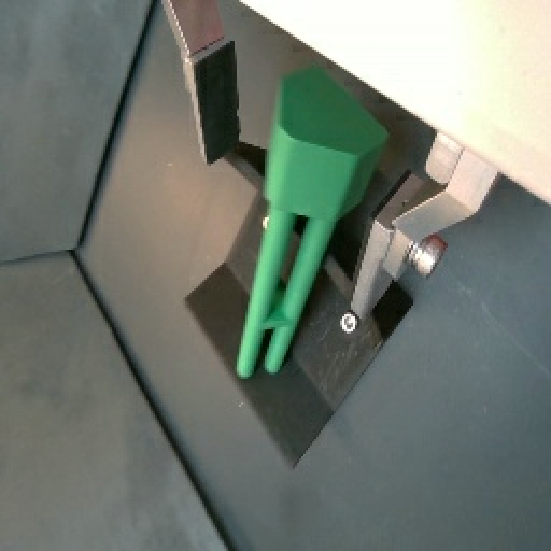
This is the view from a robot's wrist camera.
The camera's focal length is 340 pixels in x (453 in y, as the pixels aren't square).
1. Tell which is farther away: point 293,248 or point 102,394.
Point 102,394
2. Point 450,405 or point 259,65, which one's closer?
Point 450,405
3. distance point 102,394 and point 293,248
Roughly 9.3 inches
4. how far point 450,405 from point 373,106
Roughly 5.6 inches
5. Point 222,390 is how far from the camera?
Roughly 11.5 inches
